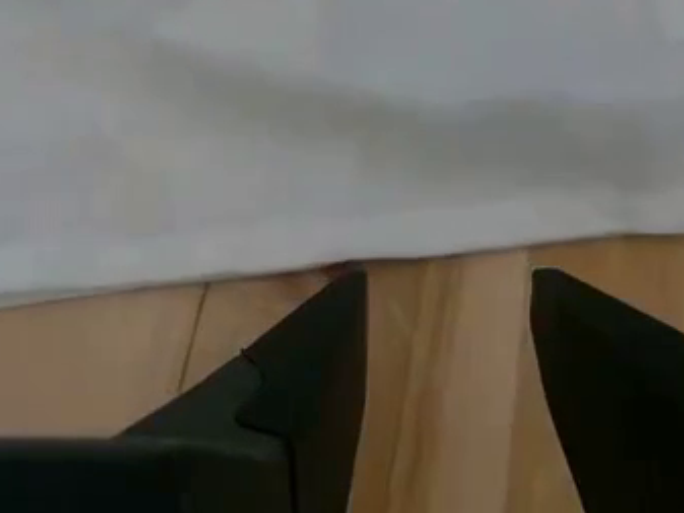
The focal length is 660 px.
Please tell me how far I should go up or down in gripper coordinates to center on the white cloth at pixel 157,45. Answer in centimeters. 3.1 centimeters up
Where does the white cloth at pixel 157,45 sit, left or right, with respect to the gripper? left
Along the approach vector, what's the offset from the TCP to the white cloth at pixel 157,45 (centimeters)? 7.6 centimeters
